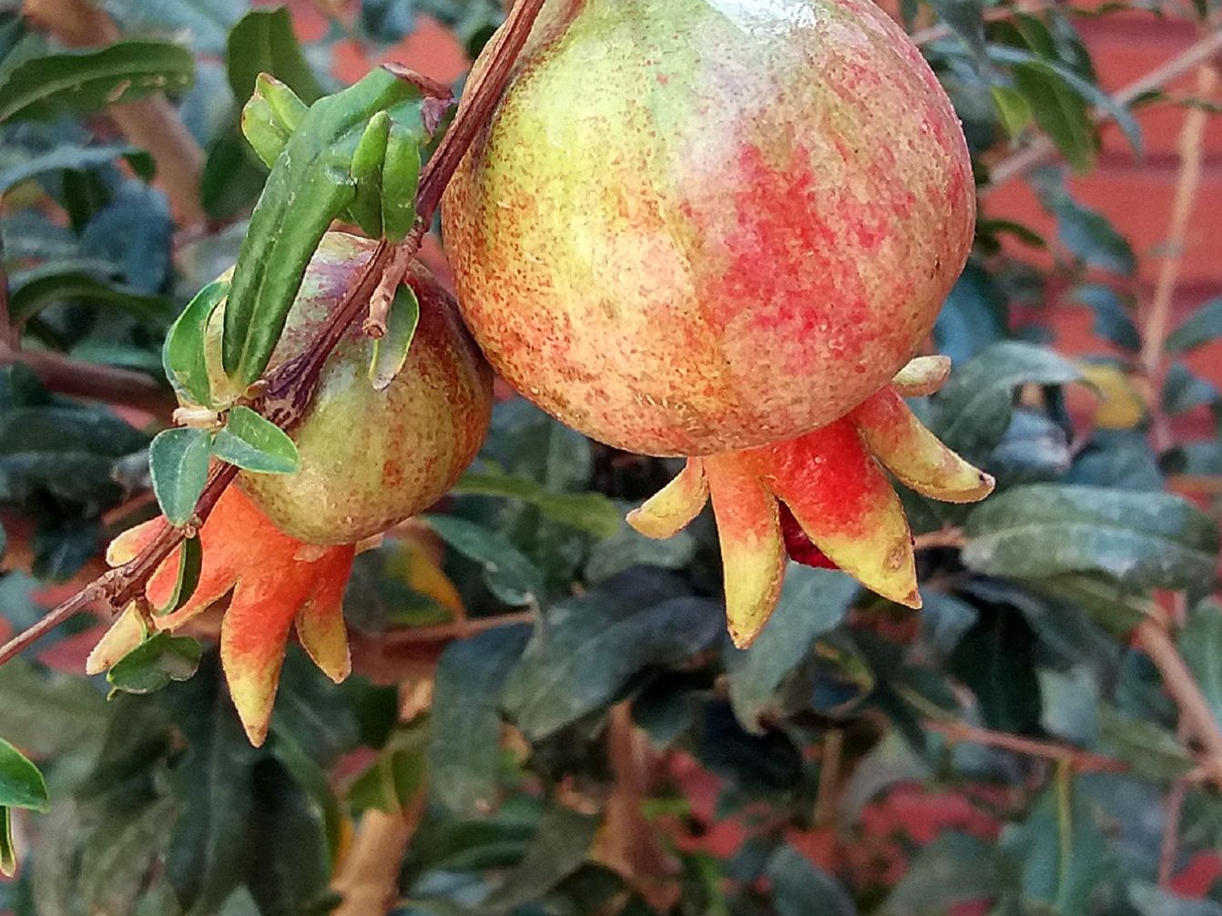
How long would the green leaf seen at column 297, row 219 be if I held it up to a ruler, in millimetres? 36 mm
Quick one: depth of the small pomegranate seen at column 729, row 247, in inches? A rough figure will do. 8 in
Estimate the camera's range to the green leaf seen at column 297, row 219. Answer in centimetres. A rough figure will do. 19 cm
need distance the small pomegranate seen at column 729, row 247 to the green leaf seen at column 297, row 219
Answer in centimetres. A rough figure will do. 5 cm
